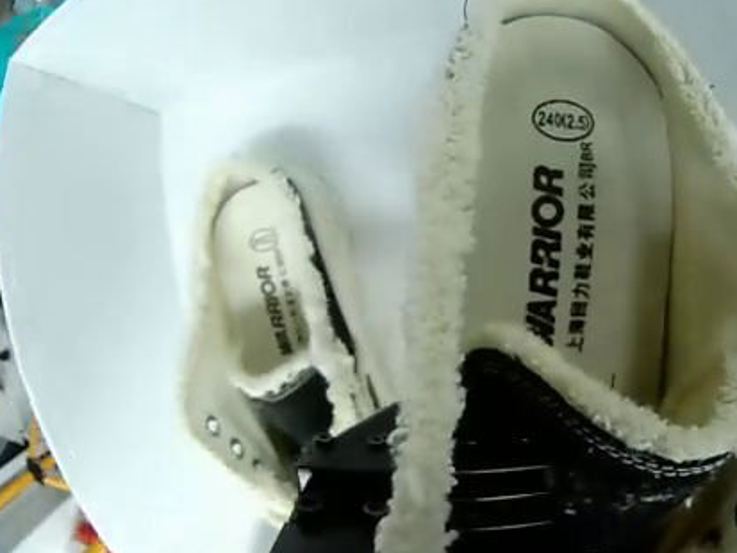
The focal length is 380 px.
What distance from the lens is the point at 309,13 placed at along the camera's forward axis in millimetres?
160

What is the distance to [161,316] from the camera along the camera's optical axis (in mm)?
228

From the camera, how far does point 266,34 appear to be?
6.80 inches

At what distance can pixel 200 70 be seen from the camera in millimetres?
192

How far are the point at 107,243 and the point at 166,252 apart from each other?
0.146 feet

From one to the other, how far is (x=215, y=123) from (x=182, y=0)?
0.099m

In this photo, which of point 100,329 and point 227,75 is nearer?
point 100,329

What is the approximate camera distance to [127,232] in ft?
0.684

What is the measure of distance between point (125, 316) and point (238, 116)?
0.143 m

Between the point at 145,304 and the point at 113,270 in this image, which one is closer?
the point at 113,270

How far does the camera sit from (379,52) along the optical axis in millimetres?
200

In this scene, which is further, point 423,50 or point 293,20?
point 423,50

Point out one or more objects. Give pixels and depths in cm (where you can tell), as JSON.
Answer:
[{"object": "shoe", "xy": [591, 241]}, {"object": "white box", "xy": [379, 9], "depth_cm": 16.5}]

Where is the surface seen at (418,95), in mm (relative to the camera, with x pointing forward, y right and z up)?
(202, 27, 106)

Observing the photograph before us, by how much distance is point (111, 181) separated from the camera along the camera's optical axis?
19.5 cm

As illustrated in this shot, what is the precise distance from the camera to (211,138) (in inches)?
8.55

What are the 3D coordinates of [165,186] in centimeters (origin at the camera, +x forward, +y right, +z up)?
(22.4, -13.9, 5.9)

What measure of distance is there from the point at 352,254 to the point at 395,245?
0.083 feet
